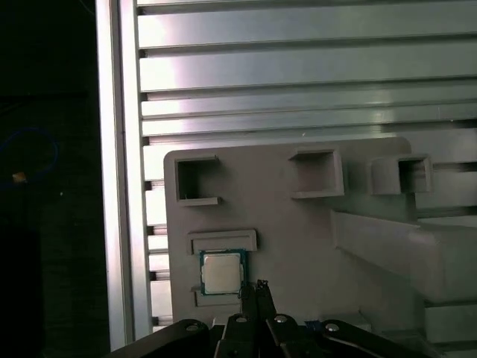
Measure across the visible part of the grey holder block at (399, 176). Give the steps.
True span ~ 2.9 cm
Endpoints: (399, 155), (400, 193)
Apparent span = sqrt((400 - 399)**2 + (193 - 155)**2) = 38 px
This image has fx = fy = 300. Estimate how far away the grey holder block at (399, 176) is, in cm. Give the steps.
Distance = focal length * true span / apparent span = 300 * 2.9 / 38 = 22.9 cm
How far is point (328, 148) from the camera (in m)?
0.22
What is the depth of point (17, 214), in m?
1.09
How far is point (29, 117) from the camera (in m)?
1.11
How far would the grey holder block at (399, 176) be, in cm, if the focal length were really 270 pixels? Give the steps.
Distance = focal length * true span / apparent span = 270 * 2.9 / 38 = 20.6 cm
